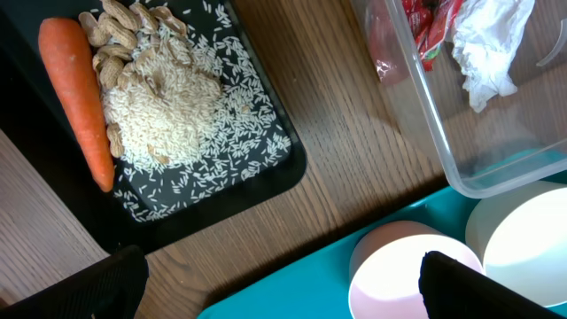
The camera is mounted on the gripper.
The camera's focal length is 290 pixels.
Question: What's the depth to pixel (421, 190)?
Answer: 27.7 centimeters

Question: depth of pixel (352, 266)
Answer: 26.7 centimeters

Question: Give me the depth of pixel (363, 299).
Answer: 28.7 centimeters

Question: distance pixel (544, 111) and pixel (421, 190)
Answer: 12.7 centimeters

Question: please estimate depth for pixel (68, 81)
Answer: 20.4 centimeters

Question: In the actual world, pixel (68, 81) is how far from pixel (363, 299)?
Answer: 31.6 centimeters

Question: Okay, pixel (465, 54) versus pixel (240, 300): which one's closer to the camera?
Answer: Pixel (465, 54)

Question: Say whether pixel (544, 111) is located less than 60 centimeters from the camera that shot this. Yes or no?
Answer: Yes

